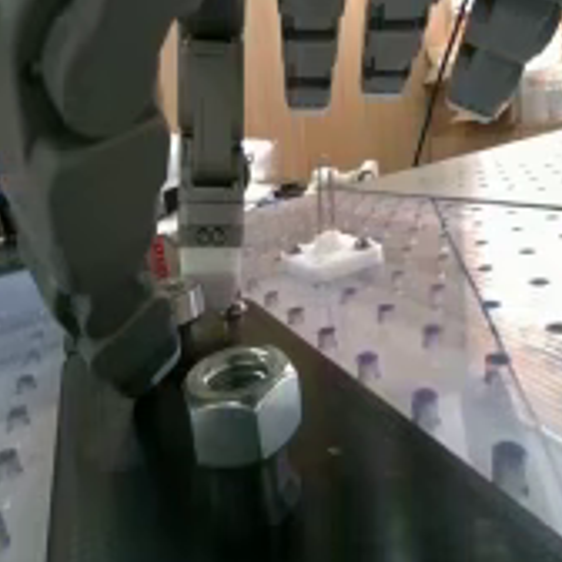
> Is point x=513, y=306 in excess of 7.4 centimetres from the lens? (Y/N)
Y.
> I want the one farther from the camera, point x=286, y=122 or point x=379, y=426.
Point x=286, y=122.
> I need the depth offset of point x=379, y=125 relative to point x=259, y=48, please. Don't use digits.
Forty-seven centimetres.
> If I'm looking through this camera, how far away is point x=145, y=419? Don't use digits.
Eleven centimetres.
